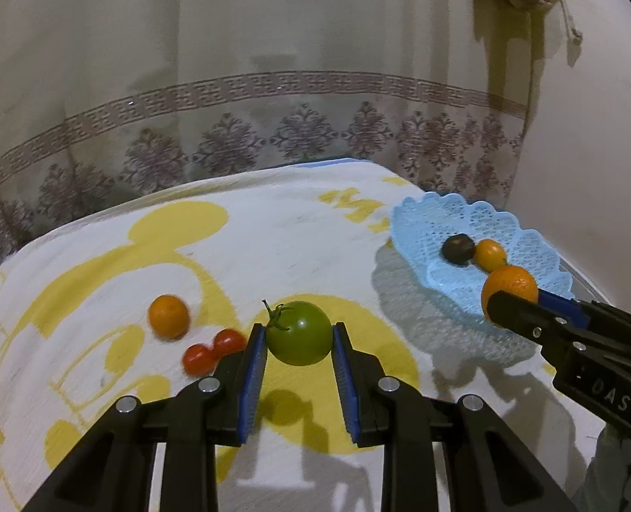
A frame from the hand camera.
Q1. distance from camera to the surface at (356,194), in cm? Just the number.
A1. 39.7

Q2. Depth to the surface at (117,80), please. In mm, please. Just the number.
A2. 311

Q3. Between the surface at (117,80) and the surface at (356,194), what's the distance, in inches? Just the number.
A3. 17.5

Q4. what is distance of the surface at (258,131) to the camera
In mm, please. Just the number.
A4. 506

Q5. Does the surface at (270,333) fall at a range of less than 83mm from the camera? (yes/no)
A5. No.

